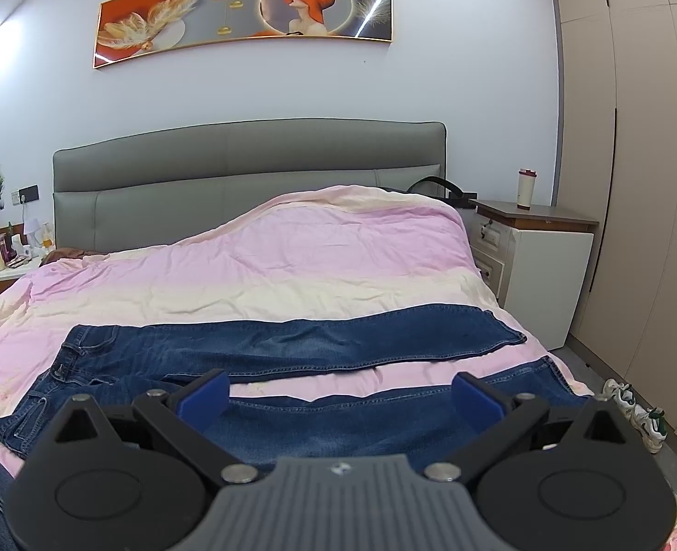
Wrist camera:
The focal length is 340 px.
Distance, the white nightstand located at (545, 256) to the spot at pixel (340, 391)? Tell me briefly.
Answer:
About 129.5 cm apart.
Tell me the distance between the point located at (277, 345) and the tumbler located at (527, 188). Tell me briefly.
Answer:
Straight line: 140.3 cm.
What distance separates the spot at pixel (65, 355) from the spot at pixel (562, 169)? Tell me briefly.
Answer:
That's roughly 233.2 cm.
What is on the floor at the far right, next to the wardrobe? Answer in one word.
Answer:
Shoes
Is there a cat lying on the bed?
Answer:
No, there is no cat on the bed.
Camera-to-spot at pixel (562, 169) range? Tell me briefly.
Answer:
The camera is 164.5 cm from the spot at pixel (562, 169).
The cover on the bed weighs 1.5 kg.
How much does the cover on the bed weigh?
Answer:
The cover on the bed weighs 1.5 kg.
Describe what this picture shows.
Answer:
A robot gripper faces a bed with a grey headboard, where dark blue jeans are laid out on a pink and cream cover, with a nightstand and wardrobe to the right.
